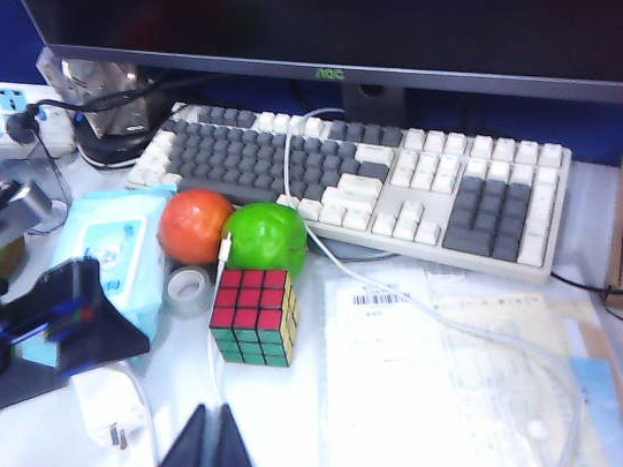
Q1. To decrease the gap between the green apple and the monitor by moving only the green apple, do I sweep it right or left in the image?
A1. right

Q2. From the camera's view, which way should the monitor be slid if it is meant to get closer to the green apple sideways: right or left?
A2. left

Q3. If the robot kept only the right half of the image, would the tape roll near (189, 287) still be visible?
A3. no

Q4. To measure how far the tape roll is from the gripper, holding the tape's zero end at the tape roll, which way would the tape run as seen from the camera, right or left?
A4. right

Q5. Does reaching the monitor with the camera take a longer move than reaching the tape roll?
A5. no

